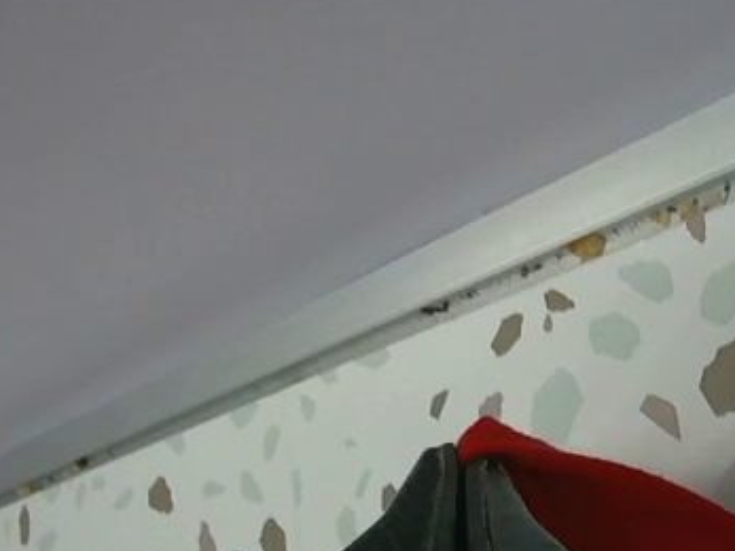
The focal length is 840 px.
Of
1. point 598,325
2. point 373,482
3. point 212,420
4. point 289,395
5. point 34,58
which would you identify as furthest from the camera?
point 212,420

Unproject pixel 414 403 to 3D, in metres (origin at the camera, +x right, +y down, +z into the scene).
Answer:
(0.015, 0.041, 0.263)

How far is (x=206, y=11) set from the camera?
17.0cm

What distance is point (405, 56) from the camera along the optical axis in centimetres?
18.8

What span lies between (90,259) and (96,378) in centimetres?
12.0

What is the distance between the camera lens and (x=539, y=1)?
17.4 cm

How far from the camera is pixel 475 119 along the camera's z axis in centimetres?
21.3

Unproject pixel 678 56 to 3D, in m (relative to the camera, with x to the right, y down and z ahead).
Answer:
(0.073, -0.051, 0.194)

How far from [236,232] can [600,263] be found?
0.107 m

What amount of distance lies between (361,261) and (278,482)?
88 mm

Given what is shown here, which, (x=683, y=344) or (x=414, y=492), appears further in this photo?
(x=683, y=344)

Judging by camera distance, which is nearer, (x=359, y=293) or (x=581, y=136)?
(x=581, y=136)

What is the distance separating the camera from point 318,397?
0.295 meters

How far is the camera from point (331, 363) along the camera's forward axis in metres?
0.298

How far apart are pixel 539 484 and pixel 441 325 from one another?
0.118 meters

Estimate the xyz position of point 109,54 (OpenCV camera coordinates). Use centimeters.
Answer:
(-5.1, -4.4, 17.9)

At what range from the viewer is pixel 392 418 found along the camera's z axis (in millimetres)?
268

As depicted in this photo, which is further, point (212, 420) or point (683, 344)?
point (212, 420)

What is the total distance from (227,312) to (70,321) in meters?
0.054

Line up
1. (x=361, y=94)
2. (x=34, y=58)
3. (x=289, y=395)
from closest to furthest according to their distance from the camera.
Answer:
(x=34, y=58), (x=361, y=94), (x=289, y=395)

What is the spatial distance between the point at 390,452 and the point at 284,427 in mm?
55

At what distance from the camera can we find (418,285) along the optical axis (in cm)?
26.9

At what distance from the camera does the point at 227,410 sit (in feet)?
1.093
